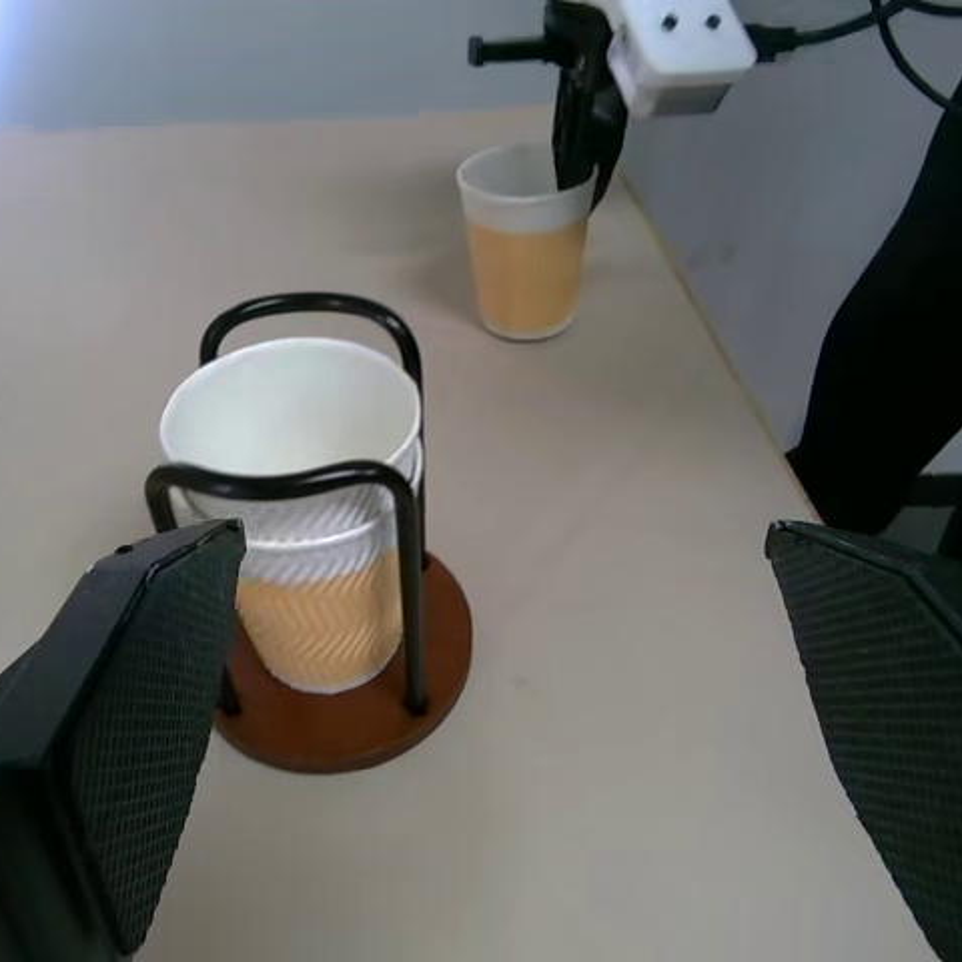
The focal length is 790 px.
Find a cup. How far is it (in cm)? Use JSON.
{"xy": [528, 225], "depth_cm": 36.8}
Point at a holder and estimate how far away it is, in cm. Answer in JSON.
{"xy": [291, 730], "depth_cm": 26.0}
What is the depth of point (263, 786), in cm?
26.4
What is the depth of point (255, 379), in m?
0.24
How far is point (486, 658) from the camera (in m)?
0.29
